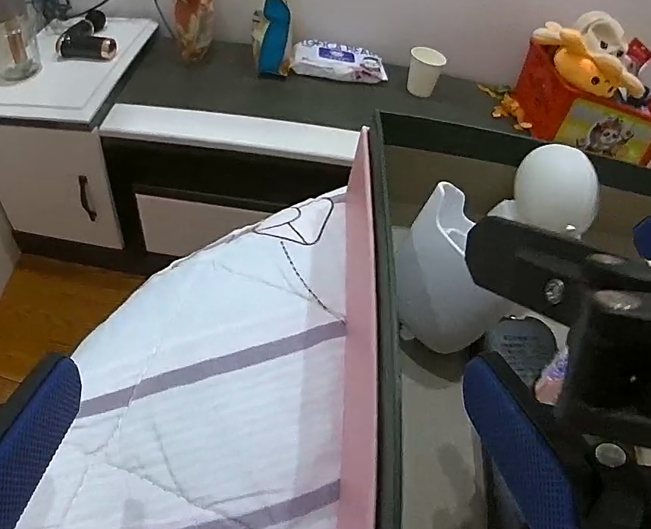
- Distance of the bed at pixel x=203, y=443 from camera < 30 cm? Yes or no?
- Yes.
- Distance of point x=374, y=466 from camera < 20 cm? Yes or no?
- Yes.
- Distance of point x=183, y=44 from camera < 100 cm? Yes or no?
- Yes.
